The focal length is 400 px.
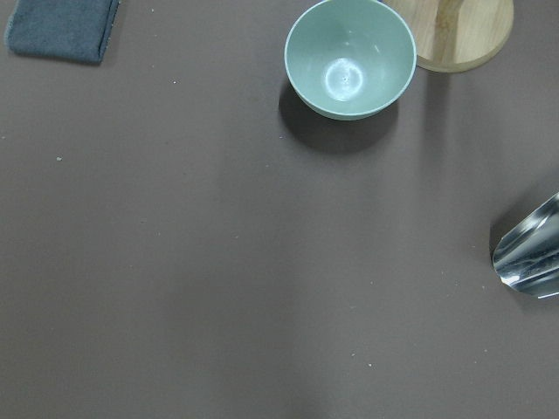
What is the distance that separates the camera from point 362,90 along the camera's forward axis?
45.7 cm

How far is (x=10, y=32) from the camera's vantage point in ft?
1.608

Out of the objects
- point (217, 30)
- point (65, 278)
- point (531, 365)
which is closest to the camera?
point (531, 365)

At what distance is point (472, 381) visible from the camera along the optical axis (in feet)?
1.332

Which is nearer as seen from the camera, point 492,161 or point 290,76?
point 290,76

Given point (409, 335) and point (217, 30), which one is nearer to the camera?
point (409, 335)

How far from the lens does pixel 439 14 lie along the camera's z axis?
467mm

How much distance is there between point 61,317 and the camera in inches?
17.31

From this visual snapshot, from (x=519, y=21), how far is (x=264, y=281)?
421mm

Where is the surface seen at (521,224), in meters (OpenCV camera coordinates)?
(0.242, 0.017, 0.406)

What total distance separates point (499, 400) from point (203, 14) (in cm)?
53.9

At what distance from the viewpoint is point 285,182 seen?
452mm

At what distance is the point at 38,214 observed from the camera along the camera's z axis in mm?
461

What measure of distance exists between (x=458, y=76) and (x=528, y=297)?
25.3cm

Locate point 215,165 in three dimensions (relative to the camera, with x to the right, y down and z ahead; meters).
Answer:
(-0.074, -0.049, 0.459)

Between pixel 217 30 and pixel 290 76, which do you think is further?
pixel 217 30

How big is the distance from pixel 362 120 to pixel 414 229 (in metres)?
0.134

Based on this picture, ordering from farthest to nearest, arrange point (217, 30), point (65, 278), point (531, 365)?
point (217, 30) > point (65, 278) > point (531, 365)

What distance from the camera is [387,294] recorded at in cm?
42.5

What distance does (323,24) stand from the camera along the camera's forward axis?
443mm

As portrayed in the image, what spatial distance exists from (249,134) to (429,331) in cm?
28.8

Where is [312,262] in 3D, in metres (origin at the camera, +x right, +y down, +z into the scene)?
(0.034, 0.058, 0.435)

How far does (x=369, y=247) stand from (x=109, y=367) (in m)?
0.305
